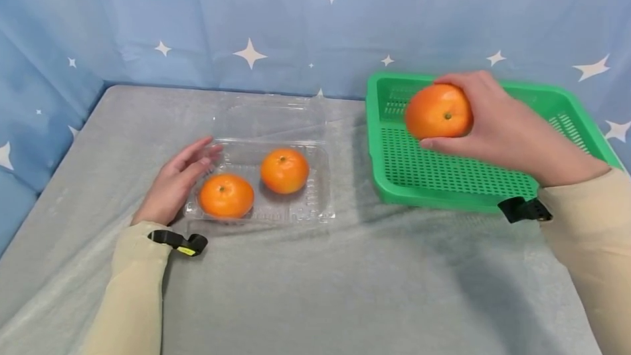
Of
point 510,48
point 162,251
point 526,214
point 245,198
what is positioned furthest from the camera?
point 510,48

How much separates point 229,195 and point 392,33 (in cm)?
40.1

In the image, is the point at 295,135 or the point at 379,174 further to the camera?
the point at 295,135

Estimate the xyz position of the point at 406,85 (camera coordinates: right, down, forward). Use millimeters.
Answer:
(155, -176, 550)

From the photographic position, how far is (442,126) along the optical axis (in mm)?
347

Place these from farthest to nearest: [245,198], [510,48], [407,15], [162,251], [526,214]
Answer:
[510,48], [407,15], [245,198], [162,251], [526,214]

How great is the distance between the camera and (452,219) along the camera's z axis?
517 mm

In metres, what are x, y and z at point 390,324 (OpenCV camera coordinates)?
(0.096, 0.211, 0.420)

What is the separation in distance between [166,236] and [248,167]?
0.190m

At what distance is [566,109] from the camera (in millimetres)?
546

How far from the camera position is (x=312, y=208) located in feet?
1.640

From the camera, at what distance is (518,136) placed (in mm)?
309

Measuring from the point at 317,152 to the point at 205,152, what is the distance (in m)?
0.184

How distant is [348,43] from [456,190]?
32.6 centimetres

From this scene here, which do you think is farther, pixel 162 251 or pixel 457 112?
pixel 162 251

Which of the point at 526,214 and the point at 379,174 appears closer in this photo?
the point at 526,214

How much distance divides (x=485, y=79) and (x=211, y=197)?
14.12 inches

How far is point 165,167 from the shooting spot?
442mm

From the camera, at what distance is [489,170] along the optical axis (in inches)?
18.96

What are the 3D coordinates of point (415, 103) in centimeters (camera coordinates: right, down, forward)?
(11.4, -9.4, 36.5)

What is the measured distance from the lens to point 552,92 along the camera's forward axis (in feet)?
1.816

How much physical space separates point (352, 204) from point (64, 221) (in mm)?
440

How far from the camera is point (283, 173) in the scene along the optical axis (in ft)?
1.513
